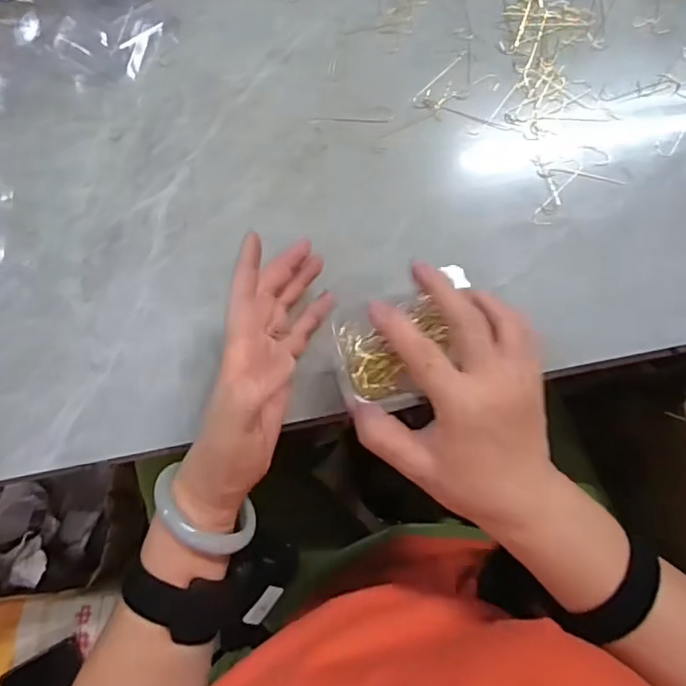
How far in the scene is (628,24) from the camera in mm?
429

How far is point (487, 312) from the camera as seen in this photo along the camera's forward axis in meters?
0.319

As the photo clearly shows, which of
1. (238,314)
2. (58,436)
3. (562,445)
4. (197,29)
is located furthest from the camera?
(562,445)

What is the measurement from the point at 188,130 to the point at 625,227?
1.135 ft

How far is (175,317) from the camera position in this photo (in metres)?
0.395

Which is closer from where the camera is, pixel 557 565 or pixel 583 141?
pixel 557 565

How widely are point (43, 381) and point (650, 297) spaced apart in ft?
1.423

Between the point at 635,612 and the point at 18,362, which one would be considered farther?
the point at 18,362

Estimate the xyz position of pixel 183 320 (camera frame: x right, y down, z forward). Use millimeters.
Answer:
(-113, -19, 394)

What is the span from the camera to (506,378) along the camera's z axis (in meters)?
0.310

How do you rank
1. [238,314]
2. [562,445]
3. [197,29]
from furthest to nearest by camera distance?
1. [562,445]
2. [197,29]
3. [238,314]

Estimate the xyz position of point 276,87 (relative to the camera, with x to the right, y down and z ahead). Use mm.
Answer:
(-55, -211, 425)

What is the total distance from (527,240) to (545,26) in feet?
0.632

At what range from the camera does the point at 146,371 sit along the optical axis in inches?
15.40

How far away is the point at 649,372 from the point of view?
482 millimetres

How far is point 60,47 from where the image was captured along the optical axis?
422 mm

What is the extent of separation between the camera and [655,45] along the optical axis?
1.394ft

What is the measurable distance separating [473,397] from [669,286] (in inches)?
7.98

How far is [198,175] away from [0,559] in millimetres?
536

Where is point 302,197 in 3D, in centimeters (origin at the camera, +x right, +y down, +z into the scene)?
(-3.1, -11.4, 41.0)

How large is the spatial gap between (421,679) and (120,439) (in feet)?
0.758

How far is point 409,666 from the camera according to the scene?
0.974ft

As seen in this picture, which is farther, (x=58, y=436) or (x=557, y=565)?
(x=58, y=436)
